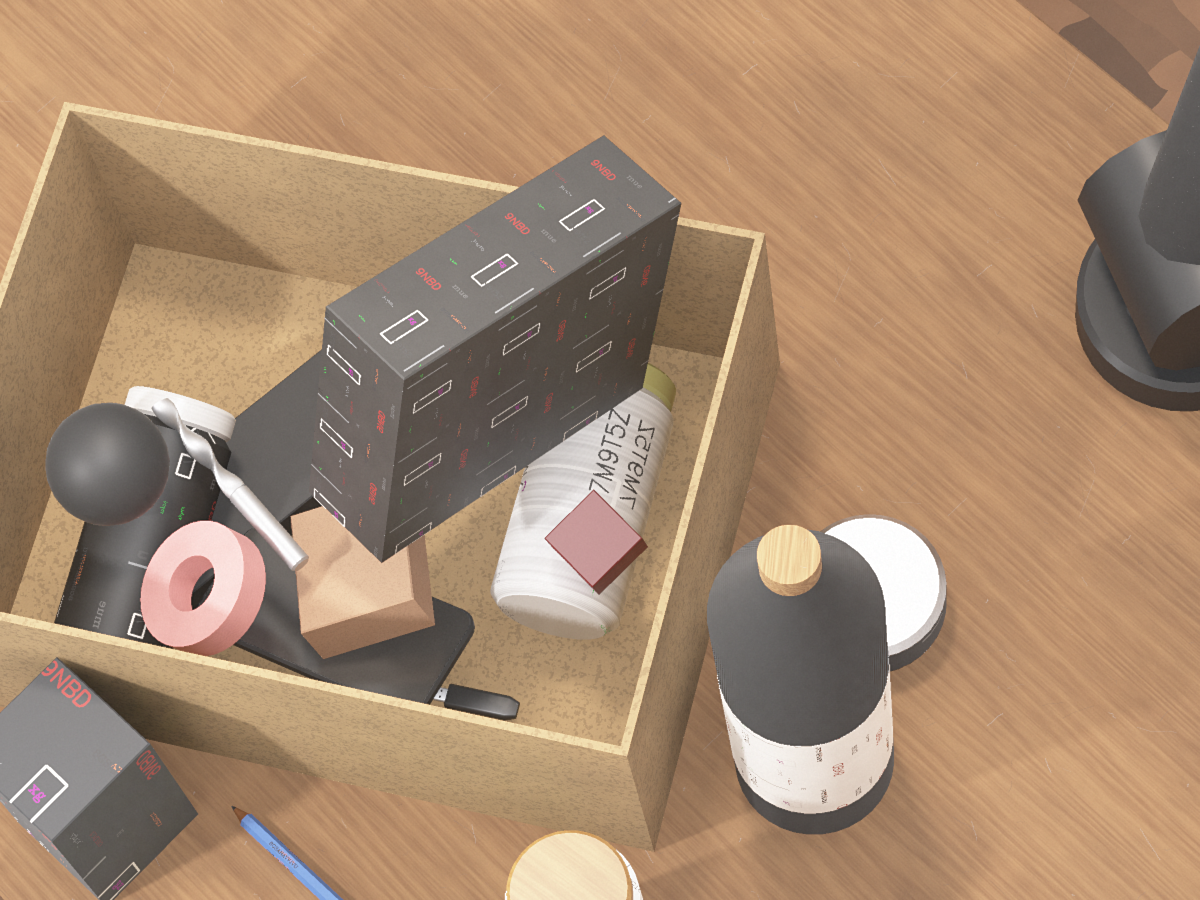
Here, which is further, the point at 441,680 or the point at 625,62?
the point at 625,62

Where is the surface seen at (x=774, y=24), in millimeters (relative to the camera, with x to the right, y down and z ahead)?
(105, -257, 2103)

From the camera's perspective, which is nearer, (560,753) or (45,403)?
(560,753)

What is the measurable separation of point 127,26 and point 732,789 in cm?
62.1

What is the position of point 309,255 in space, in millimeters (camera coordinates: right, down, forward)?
(-170, -114, 2033)

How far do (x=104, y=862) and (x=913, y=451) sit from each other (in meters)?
0.510

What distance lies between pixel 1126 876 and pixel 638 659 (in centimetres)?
29.5

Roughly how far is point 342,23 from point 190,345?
0.757 ft

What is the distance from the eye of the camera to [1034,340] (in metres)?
2.006

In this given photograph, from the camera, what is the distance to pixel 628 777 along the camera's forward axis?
5.863ft

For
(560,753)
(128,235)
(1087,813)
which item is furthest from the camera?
(128,235)

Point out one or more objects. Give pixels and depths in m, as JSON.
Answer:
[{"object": "block", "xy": [596, 542], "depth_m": 1.861}, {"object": "ball", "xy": [107, 464], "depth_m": 1.852}]

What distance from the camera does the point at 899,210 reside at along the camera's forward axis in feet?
6.715

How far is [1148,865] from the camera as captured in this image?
1.879 metres

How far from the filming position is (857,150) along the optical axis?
206.5 cm

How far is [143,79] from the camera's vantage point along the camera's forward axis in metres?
2.130

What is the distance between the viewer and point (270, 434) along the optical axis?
1.997 m

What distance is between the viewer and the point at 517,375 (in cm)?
180.8
